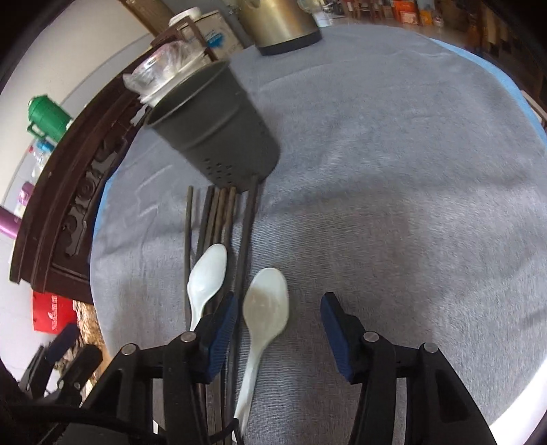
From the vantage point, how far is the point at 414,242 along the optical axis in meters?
0.100

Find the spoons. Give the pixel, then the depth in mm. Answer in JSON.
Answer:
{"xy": [265, 308], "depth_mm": 117}

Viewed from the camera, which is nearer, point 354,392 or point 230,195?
point 354,392

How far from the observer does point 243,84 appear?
25.5 centimetres

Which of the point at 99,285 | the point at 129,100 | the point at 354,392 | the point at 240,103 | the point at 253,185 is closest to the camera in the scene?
the point at 354,392

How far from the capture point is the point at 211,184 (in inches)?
7.09

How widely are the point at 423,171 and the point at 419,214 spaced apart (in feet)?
0.111

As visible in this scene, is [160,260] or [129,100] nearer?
[160,260]

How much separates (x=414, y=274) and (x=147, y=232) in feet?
0.796

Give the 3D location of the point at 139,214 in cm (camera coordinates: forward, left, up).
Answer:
(22.2, 17.3, 3.3)

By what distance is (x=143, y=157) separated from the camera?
0.298 metres

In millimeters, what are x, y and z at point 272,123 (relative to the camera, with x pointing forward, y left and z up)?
(182, 4, 114)

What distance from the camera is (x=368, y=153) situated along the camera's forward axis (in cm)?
13.1

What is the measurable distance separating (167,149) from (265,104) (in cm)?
16.3

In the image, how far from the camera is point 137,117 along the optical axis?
471mm

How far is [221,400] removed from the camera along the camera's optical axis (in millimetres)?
109

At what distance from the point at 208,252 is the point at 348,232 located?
3.75 inches

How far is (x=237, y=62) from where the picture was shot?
0.336 meters
